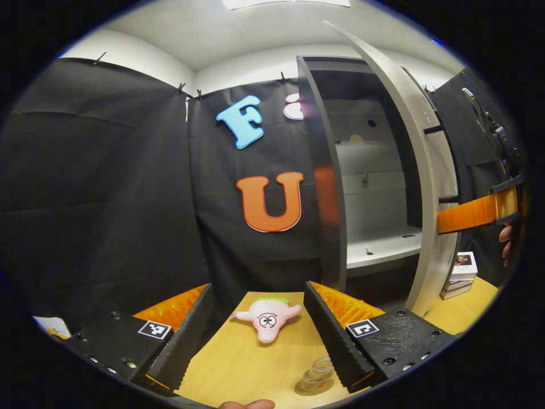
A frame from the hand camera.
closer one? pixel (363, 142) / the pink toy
the pink toy
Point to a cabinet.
(372, 188)
